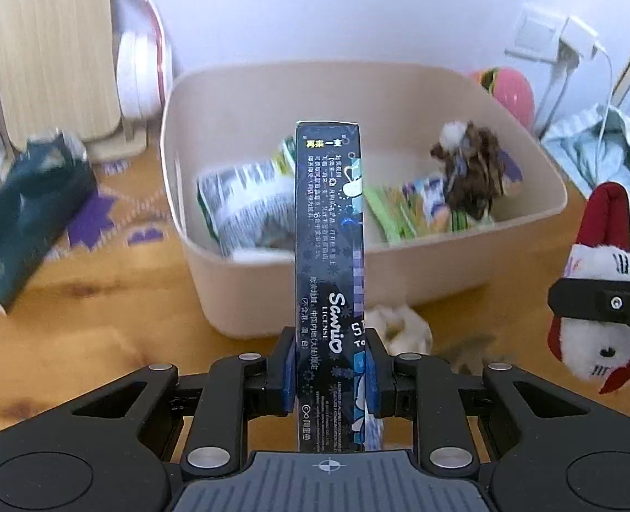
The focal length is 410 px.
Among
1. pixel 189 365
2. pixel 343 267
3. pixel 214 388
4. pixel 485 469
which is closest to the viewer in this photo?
pixel 485 469

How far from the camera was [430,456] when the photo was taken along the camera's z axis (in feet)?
0.206

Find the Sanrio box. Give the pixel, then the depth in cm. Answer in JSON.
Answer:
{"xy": [329, 232], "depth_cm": 13.3}

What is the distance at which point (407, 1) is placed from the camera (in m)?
0.374

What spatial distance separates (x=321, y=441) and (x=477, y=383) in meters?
0.058

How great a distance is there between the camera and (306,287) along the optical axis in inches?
5.17

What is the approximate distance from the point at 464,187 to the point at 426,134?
0.500ft

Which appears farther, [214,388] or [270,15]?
[270,15]

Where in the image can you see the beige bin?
[541, 166]

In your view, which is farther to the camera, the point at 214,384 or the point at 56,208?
the point at 56,208

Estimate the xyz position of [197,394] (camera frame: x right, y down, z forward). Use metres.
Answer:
(-0.030, 0.035, 0.096)

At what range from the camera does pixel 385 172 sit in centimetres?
44.6

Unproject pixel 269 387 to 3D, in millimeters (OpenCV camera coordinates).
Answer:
(-12, 33, 100)

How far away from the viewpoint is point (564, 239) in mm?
437

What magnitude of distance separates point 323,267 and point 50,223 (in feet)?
0.997

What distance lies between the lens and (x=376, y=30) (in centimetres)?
39.2

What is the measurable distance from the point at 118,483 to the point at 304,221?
0.098 meters

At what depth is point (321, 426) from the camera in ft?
0.411

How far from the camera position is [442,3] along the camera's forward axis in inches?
14.79
